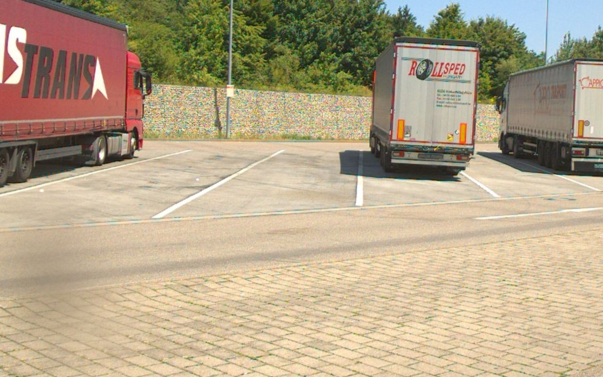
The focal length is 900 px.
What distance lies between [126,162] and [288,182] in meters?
6.87

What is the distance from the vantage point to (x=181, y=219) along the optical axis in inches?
622

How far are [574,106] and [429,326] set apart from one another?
26448 millimetres

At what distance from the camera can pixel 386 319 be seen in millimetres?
6818

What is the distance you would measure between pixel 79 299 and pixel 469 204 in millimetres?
13314

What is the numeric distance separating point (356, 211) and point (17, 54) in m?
8.11

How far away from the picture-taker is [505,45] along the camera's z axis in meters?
69.7

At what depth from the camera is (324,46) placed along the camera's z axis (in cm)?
5719

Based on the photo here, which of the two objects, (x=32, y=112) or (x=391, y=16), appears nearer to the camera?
(x=32, y=112)

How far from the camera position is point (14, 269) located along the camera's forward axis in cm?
970

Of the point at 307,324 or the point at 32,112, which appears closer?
the point at 307,324

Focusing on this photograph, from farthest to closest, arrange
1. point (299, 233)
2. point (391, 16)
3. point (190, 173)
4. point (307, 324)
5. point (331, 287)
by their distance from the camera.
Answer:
point (391, 16) → point (190, 173) → point (299, 233) → point (331, 287) → point (307, 324)

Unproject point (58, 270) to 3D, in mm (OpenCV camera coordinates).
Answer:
(-2521, 803, 9671)

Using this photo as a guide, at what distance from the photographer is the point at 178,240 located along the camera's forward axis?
12329mm

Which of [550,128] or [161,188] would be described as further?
[550,128]

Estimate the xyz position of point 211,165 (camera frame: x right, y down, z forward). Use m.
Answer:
(-2.80, -0.69, 28.46)

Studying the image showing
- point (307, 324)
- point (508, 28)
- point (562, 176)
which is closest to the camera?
point (307, 324)

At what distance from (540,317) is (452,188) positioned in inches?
673

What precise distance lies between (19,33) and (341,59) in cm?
4010

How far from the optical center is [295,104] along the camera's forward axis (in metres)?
52.4

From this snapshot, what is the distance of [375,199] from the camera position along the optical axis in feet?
66.8

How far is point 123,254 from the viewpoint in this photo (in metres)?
10.9

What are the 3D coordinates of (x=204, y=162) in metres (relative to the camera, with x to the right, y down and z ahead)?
(-3.14, -0.81, 29.74)
